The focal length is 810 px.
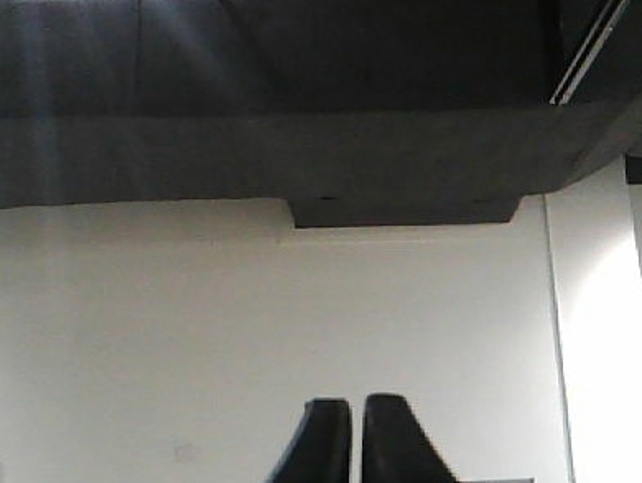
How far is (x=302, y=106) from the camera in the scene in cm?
308.9

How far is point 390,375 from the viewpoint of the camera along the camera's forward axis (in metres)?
4.854

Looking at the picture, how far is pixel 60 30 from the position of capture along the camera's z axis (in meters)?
3.038

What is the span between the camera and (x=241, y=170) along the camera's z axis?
11.666ft

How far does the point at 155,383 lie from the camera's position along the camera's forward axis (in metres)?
4.883

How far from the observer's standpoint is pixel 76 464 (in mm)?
4750

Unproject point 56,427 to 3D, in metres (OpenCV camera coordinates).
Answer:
(-1.520, 1.080, 4.815)

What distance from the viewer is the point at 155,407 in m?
4.837

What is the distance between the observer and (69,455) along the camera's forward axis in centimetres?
476.4

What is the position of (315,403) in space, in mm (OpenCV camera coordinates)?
(-1, 22, 112)

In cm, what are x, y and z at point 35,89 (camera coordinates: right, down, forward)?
(-101.7, -54.2, 300.0)

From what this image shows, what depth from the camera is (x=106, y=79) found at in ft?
10.026
